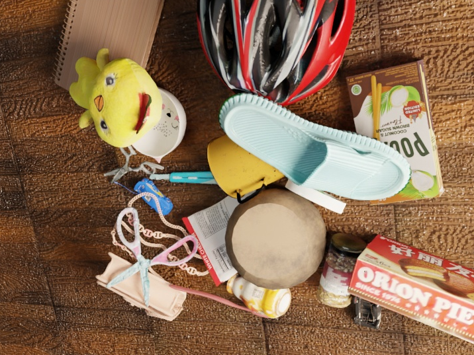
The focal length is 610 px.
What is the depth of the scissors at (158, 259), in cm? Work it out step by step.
Edge pixels: (115, 221), (192, 257)
Actual span across the line of sight ≈ 14.3 cm
Apparent span = sqrt((192 - 115)^2 + (257 - 221)^2) = 85 px
Distance = focal length * actual span / apparent span = 610 * 14.3 / 85 = 102.6 cm
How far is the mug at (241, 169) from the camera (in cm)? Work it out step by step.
Edge pixels: (210, 142), (272, 182)
Actual span across the line of sight ≈ 11.2 cm
Apparent span = sqrt((272 - 210)^2 + (182 - 142)^2) = 74 px
Distance = focal length * actual span / apparent span = 610 * 11.2 / 74 = 92.3 cm
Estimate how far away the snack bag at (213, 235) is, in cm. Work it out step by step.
Edge pixels: (204, 209), (237, 273)
Actual span across the line of sight ≈ 12.0 cm
Apparent span = sqrt((237 - 204)^2 + (273 - 209)^2) = 72 px
Distance = focal length * actual span / apparent span = 610 * 12.0 / 72 = 101.7 cm
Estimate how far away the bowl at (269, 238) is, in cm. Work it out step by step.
Edge pixels: (224, 238), (326, 238)
Actual span across the line of sight ≈ 15.7 cm
Apparent span = 326 - 224 = 102 px
Distance = focal length * actual span / apparent span = 610 * 15.7 / 102 = 93.9 cm
